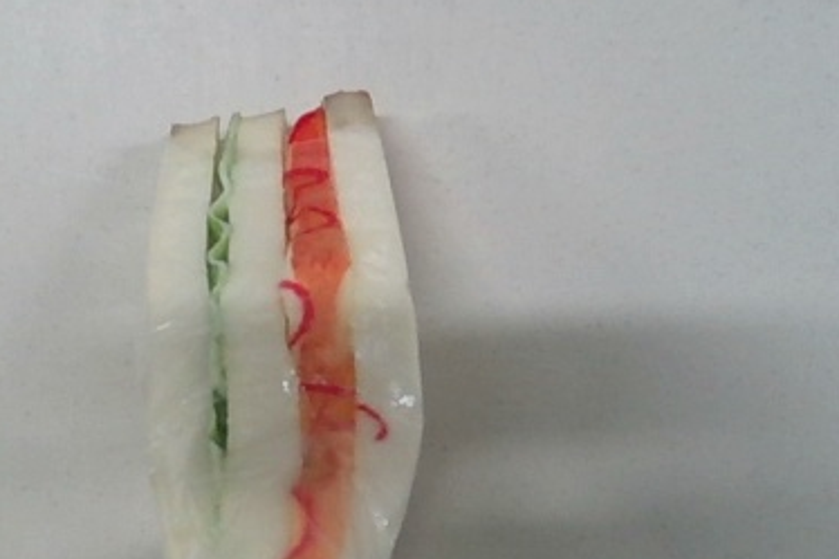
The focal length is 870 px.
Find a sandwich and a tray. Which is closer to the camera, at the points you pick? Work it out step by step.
Sandwich: at (281, 452), depth: about 13.6 cm
Tray: at (696, 225), depth: about 22.6 cm
Compare the depths: 13.6 < 22.6
Closer: sandwich
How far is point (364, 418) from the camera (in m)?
0.140
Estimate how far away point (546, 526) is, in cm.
23.7
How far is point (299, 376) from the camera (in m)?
0.141
